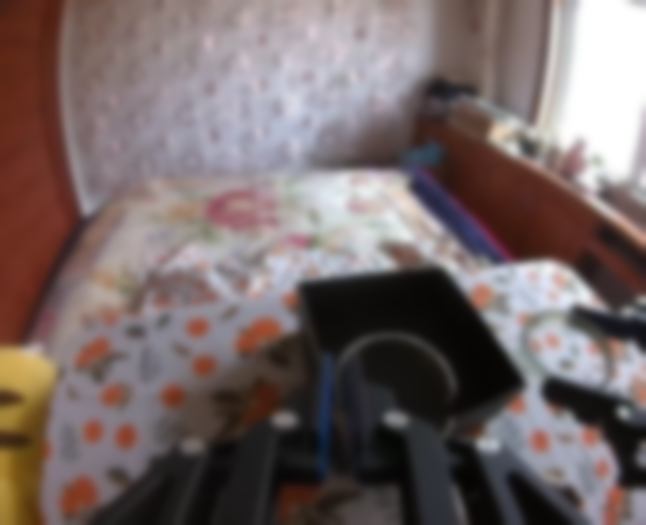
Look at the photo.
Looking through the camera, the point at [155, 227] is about eighty-eight centimetres away.
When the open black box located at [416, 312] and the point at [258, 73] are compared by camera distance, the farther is the point at [258, 73].
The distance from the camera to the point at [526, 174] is one hundred eighteen centimetres.
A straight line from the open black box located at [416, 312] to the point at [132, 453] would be twenty-six centimetres long.
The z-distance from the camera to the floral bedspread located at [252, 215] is ninety-seven centimetres.
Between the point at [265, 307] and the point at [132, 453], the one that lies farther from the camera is the point at [265, 307].
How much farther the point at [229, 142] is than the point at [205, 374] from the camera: one hundred fifty-five centimetres.
